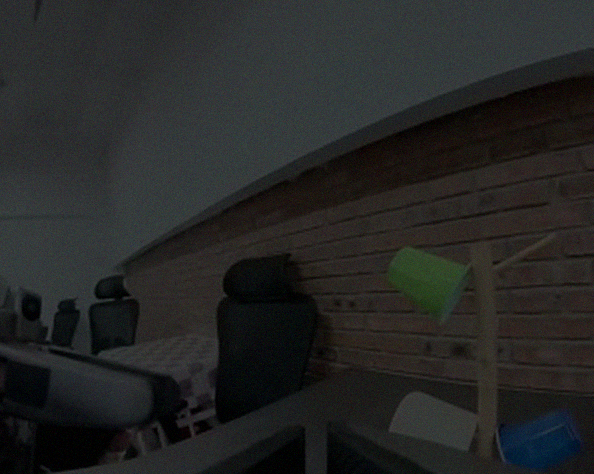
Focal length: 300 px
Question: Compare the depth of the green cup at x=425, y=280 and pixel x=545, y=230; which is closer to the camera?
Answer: the green cup at x=425, y=280

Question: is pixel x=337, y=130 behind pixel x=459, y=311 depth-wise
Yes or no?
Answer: yes

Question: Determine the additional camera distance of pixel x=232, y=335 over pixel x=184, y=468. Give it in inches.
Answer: approximately 29.0 inches

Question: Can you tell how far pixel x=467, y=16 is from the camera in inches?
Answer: approximately 21.4 inches

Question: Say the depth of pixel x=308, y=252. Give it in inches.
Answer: approximately 43.6 inches

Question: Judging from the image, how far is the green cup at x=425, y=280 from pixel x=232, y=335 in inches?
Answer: approximately 40.7 inches

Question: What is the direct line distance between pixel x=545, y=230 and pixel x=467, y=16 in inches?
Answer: approximately 19.7 inches

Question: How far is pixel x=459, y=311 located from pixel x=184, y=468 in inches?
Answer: approximately 27.9 inches

